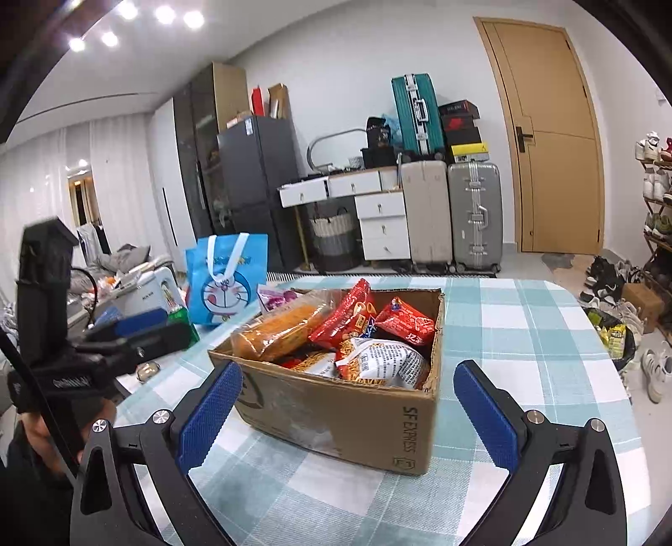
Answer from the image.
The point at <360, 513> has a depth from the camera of 15 cm.
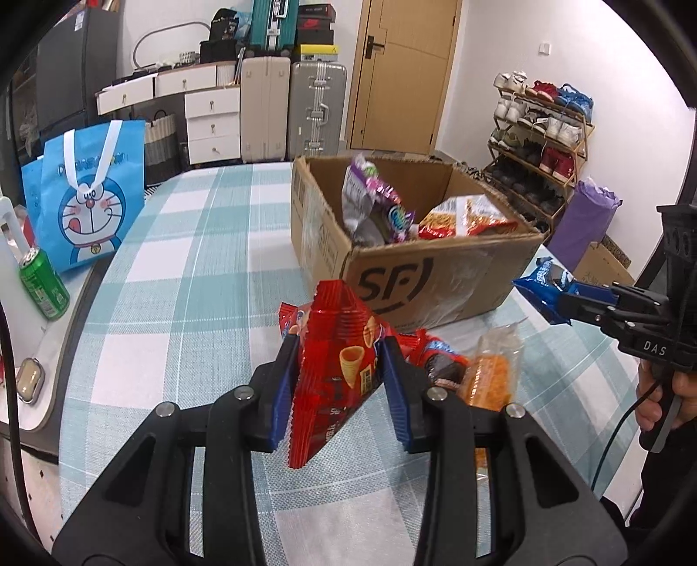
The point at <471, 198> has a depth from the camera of 22 cm.
